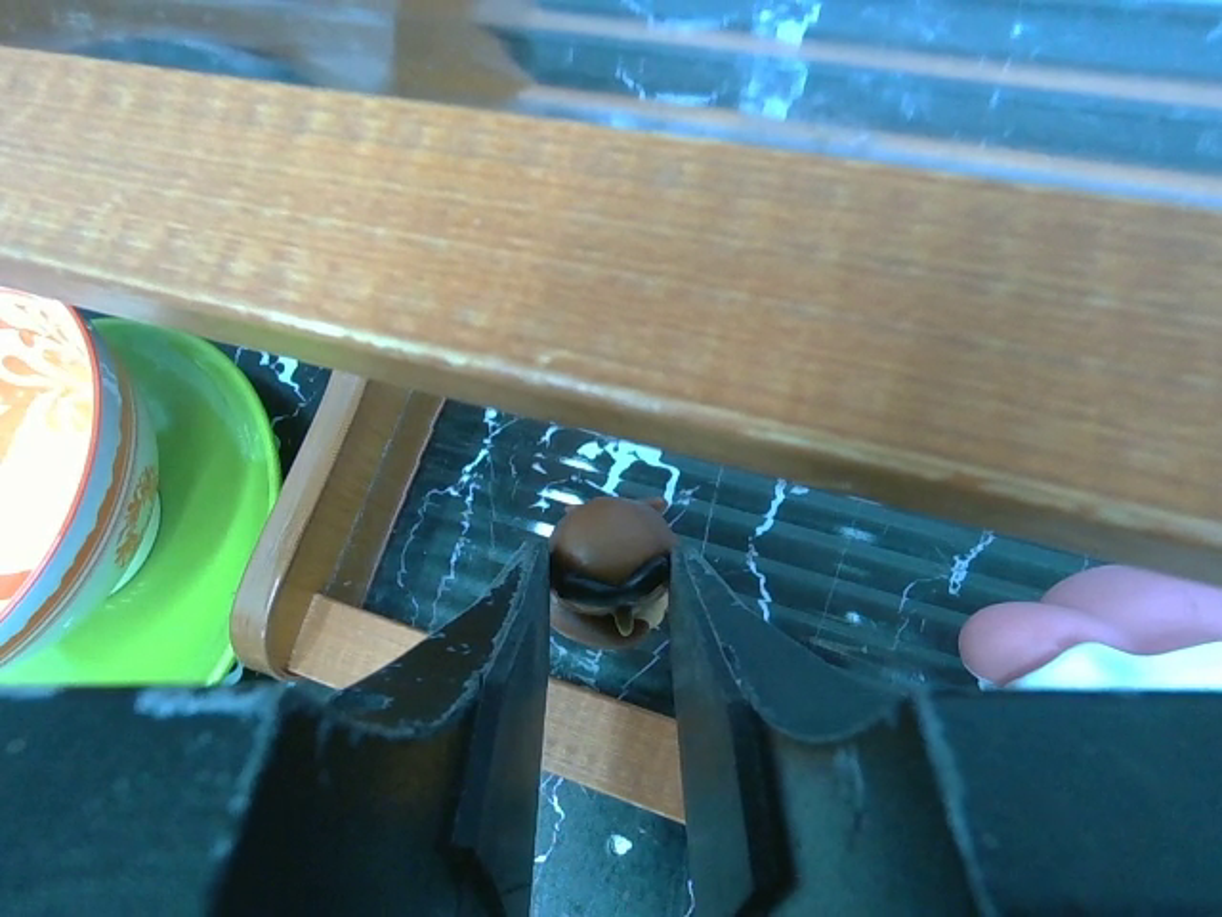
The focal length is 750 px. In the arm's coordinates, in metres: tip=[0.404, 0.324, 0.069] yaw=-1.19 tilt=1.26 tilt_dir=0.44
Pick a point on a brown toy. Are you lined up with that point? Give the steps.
Brown toy: at (613, 543)
Where the gripper would land if lowered straight down: (609, 564)
Gap right in the picture ≈ 0.003 m
Gap up in the picture ≈ 0.002 m
Picture right, in the arm's axes = (cos(yaw), sin(yaw)) = (cos(-1.19), sin(-1.19)) = (0.372, -0.928)
Picture up, in the arm's axes = (-sin(yaw), cos(yaw)) = (0.928, 0.372)
Move = gap right × picture right + gap up × picture up = 0.003 × (0.372, -0.928) + 0.002 × (0.928, 0.372) = (0.003, -0.002) m
Target = tip + move = (0.404, 0.324) + (0.003, -0.002) = (0.407, 0.322) m
Distance to move = √(0.003² + (-0.002)²) = 0.004 m
Lined up (within 0.02 m)? 0.004 < 0.02, so yes
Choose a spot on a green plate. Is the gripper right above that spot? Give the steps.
Green plate: at (159, 631)
Where the gripper would land if lowered straight down: (609, 564)
Gap right in the picture ≈ -0.144 m
Gap up in the picture ≈ 0.000 m
Picture right, in the arm's axes = (cos(yaw), sin(yaw)) = (cos(-1.19), sin(-1.19)) = (0.372, -0.928)
Picture up, in the arm's axes = (-sin(yaw), cos(yaw)) = (0.928, 0.372)
Move = gap right × picture right + gap up × picture up = -0.144 × (0.372, -0.928) + 0.000 × (0.928, 0.372) = (-0.054, 0.134) m
Target = tip + move = (0.404, 0.324) + (-0.054, 0.134) = (0.350, 0.458) m
Distance to move = √((-0.054)² + 0.134²) = 0.144 m
Lined up (within 0.02 m)? 0.144 ≥ 0.02, so no
